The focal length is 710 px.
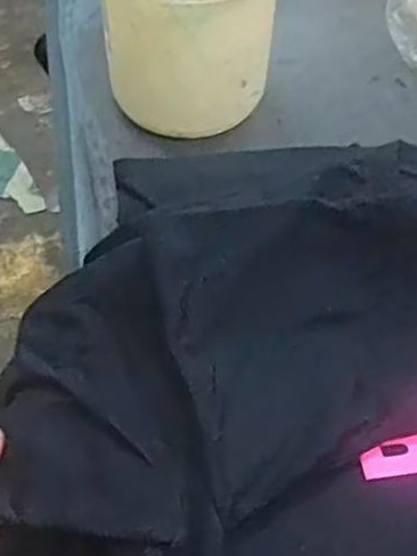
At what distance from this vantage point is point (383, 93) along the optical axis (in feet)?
2.564

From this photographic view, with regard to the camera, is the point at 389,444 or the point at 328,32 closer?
the point at 389,444

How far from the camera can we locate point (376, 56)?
2.674 feet

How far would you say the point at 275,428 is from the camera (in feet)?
1.598

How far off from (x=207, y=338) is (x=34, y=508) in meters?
0.167

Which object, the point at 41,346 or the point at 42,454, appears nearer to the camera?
the point at 42,454

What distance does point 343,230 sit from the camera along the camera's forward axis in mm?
533

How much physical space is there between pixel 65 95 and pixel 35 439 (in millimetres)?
418

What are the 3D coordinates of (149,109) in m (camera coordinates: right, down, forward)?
(-0.057, -0.163, 0.691)

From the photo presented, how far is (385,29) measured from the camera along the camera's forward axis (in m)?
0.829

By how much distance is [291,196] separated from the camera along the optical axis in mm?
540

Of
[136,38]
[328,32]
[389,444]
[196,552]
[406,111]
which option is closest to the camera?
[196,552]

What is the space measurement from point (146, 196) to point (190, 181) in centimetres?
3.9

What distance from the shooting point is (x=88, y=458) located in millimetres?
492

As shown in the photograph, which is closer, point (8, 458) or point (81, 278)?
point (8, 458)

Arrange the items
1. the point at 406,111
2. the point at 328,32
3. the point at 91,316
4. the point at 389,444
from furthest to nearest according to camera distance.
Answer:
the point at 328,32 → the point at 406,111 → the point at 91,316 → the point at 389,444

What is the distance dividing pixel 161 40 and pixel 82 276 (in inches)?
8.76

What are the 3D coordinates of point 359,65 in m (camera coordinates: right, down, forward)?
(0.167, -0.236, 0.810)

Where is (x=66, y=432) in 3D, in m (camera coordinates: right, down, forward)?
(-0.102, 0.111, 0.505)

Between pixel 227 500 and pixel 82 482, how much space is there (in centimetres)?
10.1

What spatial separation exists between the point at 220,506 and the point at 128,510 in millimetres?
62

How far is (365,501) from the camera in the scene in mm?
473

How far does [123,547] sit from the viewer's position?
1.508 feet
